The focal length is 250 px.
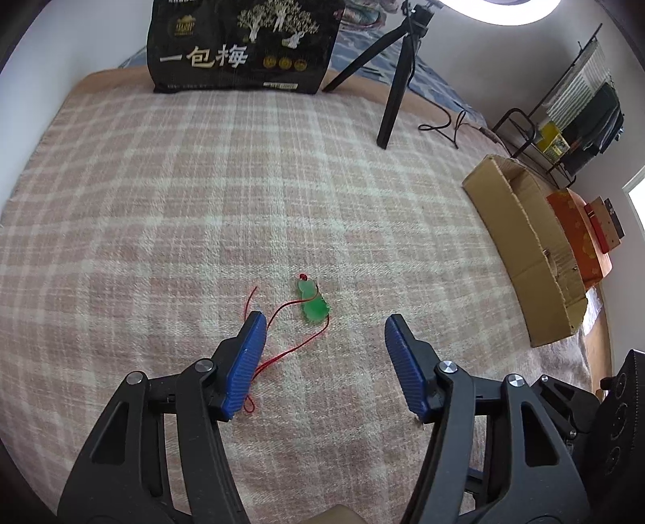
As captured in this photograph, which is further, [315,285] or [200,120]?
[200,120]

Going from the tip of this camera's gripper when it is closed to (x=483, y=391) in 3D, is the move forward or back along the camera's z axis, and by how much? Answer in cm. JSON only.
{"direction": "back", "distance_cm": 6.9}

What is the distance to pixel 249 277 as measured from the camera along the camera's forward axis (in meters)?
0.160

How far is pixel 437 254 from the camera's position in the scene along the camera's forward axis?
0.223 metres

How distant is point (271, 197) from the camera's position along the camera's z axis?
7.62 inches

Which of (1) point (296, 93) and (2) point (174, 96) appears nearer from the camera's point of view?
(2) point (174, 96)

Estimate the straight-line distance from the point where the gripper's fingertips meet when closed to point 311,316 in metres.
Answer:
0.033

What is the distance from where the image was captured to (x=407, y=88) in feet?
1.566

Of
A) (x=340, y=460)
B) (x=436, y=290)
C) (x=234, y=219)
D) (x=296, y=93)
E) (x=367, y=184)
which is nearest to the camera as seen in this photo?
(x=340, y=460)

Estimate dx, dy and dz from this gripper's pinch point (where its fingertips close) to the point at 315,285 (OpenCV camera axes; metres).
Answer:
(-0.005, -0.013, 0.042)

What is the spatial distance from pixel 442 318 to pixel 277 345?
0.139 metres

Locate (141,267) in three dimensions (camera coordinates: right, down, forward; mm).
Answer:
(-124, 9, 136)

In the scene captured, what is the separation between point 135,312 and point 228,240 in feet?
0.275

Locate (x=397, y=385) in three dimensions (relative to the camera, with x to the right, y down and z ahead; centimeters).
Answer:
(5.3, 9.5, 15.6)

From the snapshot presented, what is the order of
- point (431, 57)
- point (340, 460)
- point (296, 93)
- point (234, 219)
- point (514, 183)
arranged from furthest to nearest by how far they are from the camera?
point (431, 57), point (514, 183), point (296, 93), point (234, 219), point (340, 460)

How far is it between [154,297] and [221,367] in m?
0.094

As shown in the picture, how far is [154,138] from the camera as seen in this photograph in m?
0.184

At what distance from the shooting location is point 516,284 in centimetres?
24.0

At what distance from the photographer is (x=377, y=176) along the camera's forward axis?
0.810 ft

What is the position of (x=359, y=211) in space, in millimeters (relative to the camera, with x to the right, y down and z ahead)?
(32, -39, 216)

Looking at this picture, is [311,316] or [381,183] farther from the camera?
[381,183]

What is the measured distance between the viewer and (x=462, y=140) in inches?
15.18

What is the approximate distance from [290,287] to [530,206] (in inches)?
16.84

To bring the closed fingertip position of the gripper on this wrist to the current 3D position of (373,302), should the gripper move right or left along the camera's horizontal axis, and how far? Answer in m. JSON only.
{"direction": "right", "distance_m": 0.038}

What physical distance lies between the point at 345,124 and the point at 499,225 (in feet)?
0.757

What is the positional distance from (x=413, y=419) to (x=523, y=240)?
9.06 inches

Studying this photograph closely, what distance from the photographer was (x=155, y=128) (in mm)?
190
